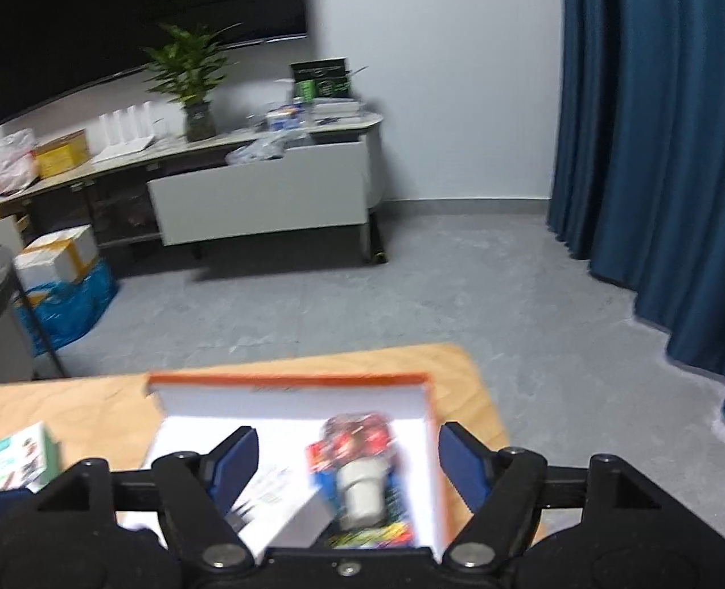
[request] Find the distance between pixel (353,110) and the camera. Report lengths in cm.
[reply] About 127.2 centimetres
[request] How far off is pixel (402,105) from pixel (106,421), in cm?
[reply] About 142.9 centimetres
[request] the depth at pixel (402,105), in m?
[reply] About 1.443 metres
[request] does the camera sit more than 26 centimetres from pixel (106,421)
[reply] Yes
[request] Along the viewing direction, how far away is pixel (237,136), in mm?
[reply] About 1201 millimetres
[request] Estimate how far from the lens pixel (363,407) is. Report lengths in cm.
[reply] About 31.2 centimetres
